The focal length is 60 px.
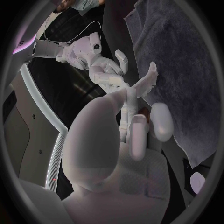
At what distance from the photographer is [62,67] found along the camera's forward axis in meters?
0.705

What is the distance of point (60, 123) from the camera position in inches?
46.63

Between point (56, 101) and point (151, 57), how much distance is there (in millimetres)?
1527

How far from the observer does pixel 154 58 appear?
122mm

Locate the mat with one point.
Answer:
(182, 70)

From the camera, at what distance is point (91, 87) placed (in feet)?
3.322

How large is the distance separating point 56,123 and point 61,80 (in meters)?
0.793

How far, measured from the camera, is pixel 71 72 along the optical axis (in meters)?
0.793

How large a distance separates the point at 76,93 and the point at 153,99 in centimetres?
114.6

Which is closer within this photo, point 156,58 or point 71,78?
point 156,58

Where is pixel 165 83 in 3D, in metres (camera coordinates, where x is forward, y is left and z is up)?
(0.121, -0.137, 0.060)

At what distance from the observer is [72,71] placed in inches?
30.83

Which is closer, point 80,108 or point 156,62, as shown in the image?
point 156,62

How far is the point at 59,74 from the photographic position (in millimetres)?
751

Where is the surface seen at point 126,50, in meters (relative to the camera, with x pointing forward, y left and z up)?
(0.239, -0.066, 0.232)

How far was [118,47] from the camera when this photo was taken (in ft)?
0.963

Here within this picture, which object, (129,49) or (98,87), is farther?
(98,87)

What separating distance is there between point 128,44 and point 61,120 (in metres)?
1.710
